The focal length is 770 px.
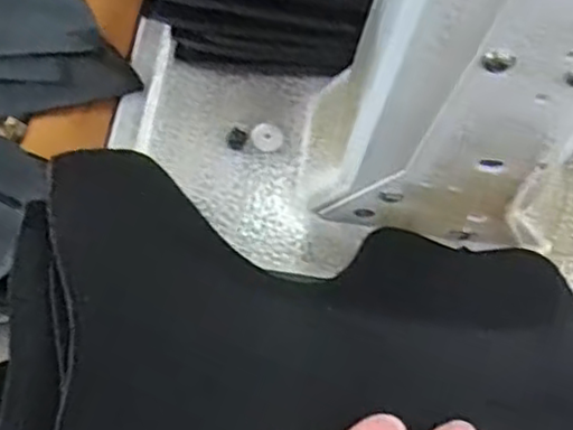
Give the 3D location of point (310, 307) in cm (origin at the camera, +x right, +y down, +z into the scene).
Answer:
(0.7, 2.7, 22.6)

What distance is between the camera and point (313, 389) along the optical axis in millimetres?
214

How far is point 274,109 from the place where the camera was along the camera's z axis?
28.4 cm

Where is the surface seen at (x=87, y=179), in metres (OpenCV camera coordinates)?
(-0.061, -0.011, 0.234)

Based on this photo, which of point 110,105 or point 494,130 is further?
point 110,105

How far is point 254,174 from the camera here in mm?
271

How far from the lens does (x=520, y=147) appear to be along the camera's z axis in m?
0.212

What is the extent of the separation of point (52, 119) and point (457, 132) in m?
0.156

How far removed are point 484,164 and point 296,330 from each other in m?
0.073

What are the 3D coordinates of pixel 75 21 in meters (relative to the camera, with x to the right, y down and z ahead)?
(-0.085, -0.077, 0.307)

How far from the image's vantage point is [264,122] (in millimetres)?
280

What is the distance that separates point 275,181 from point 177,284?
64 mm

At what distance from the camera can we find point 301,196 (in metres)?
0.268

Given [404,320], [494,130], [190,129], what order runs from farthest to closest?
[190,129] → [404,320] → [494,130]

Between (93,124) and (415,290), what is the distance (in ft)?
0.448

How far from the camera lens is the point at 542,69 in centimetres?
18.1

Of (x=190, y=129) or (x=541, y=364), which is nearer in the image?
(x=541, y=364)

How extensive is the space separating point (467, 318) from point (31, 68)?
187mm

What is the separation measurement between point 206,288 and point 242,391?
0.032m

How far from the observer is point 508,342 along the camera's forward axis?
229mm

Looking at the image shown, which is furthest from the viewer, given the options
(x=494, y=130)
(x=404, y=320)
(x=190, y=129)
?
(x=190, y=129)

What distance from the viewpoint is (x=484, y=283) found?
241mm

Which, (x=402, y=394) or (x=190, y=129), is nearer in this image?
(x=402, y=394)
